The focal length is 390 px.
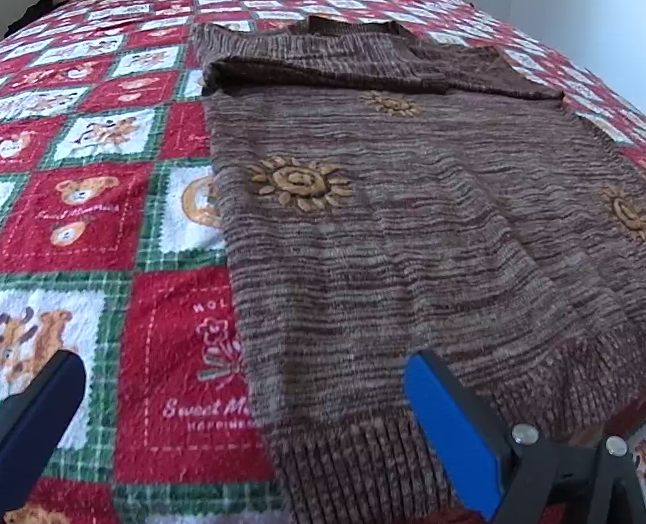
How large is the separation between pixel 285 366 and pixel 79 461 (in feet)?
0.277

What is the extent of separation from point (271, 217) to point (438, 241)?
86 millimetres

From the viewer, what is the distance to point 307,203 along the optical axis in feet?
0.655

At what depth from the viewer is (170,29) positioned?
0.446m

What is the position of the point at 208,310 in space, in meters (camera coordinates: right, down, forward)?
(-0.047, 0.021, 0.154)

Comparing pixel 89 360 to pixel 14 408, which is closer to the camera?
pixel 14 408

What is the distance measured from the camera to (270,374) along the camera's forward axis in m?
0.131

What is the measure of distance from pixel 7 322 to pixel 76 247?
0.053m

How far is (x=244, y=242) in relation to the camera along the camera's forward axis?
6.76 inches

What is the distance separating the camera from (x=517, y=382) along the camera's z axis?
0.144 meters

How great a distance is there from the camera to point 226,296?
161 millimetres

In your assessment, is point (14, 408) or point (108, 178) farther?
point (108, 178)

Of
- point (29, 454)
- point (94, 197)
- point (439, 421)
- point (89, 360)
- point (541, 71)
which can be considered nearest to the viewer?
point (29, 454)

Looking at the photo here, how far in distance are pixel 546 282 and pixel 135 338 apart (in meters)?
0.190

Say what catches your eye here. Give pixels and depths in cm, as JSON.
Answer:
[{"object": "brown knitted sweater", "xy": [430, 224], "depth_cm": 20.1}]

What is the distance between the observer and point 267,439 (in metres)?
0.119

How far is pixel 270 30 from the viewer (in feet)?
1.429

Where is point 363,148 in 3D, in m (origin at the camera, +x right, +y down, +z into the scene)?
(0.029, -0.075, 0.248)
